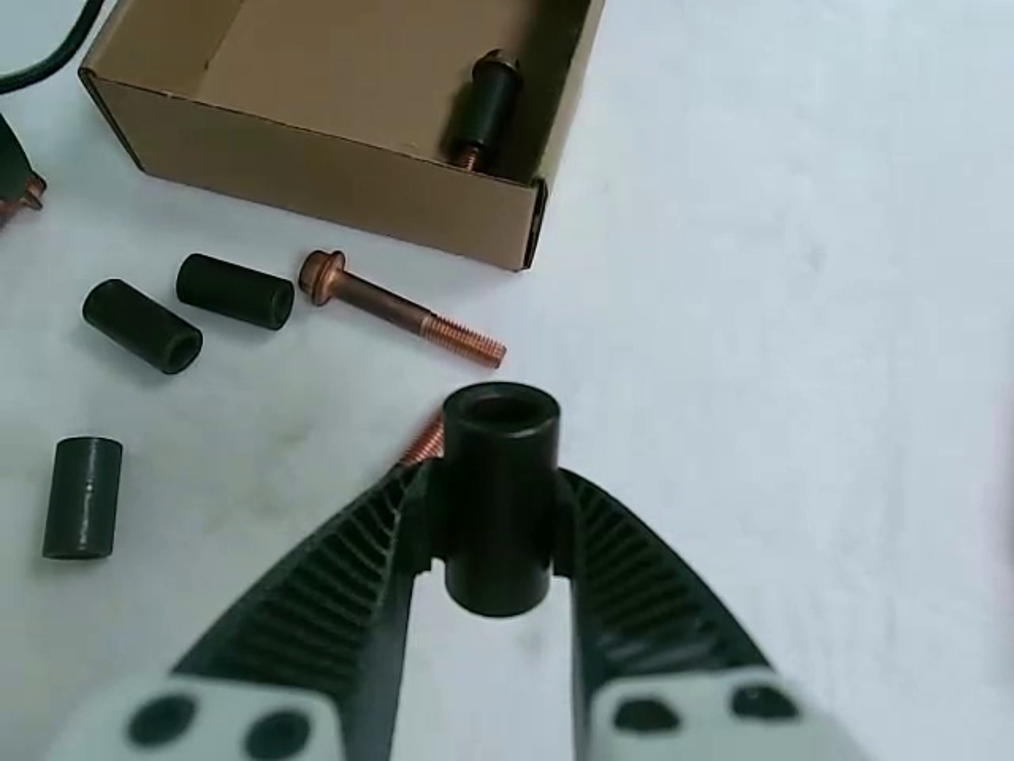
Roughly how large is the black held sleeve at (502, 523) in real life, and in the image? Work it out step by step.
Real size ≈ 4.4 cm
Edges: (502, 382), (502, 617)
Size in pixels = 617 - 382 = 235 px
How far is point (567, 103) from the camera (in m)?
0.23
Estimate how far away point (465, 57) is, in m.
0.30
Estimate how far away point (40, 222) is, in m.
0.26
